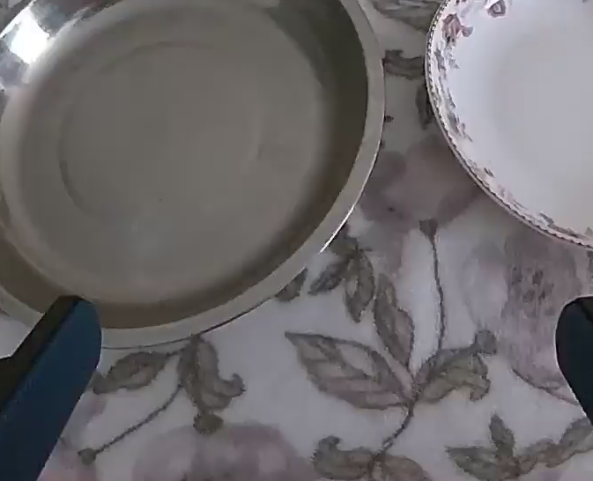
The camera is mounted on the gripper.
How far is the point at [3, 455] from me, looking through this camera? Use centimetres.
7.1 cm.
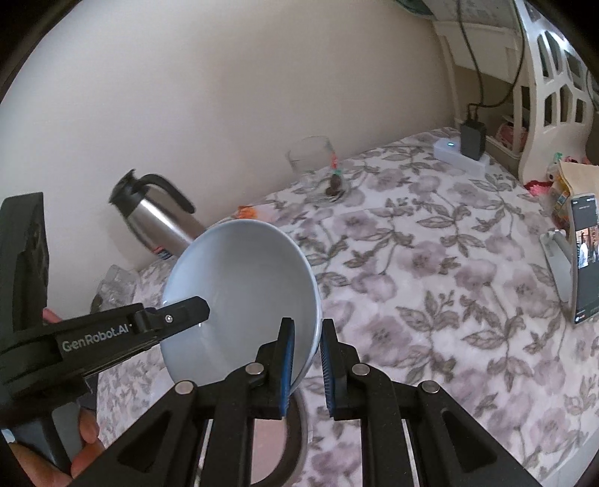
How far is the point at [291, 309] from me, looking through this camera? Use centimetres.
13.1 cm.
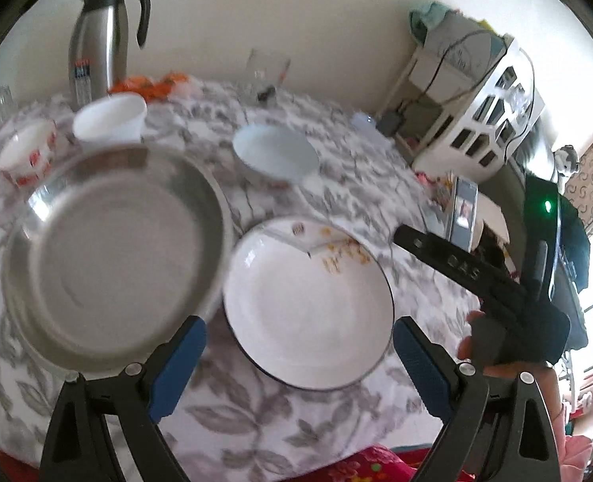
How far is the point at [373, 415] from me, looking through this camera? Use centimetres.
19.9 cm.
